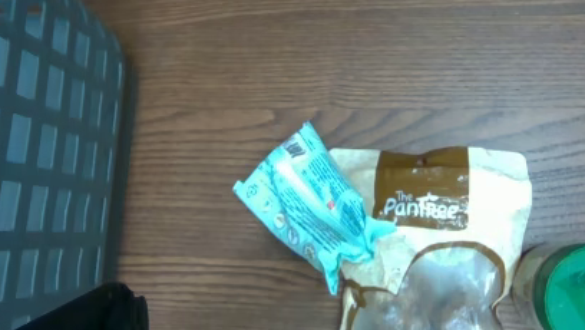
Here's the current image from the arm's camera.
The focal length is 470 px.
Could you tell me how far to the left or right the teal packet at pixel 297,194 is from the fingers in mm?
left: 45

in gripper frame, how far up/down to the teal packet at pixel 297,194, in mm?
down: 105

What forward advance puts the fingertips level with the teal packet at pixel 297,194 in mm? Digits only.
215

